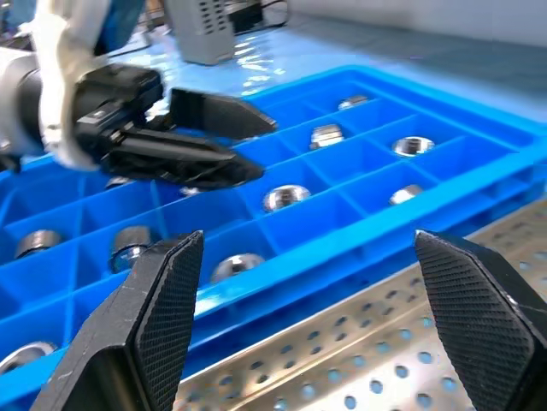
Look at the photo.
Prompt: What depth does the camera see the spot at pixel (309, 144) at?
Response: The spot at pixel (309, 144) sits about 29.4 cm away.

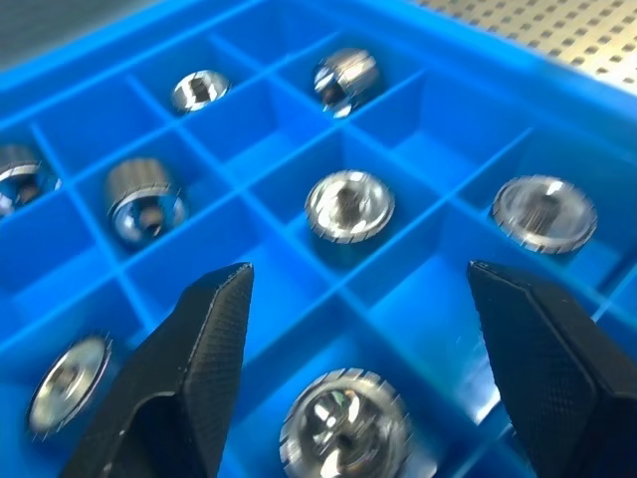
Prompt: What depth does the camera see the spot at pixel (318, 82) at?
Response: The spot at pixel (318, 82) sits about 20.4 cm away.

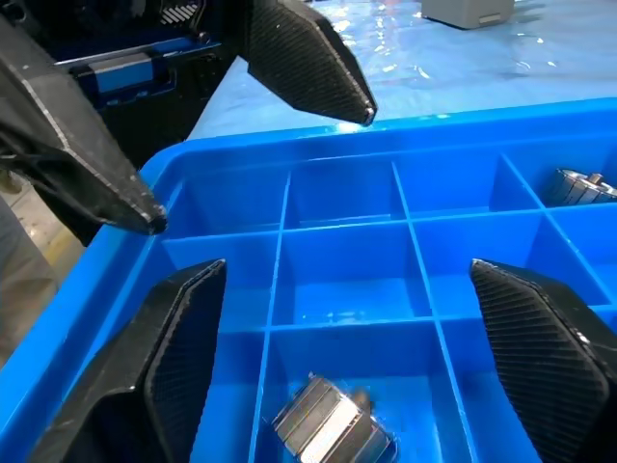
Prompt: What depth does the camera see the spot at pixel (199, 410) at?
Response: The spot at pixel (199, 410) sits about 7.7 cm away.

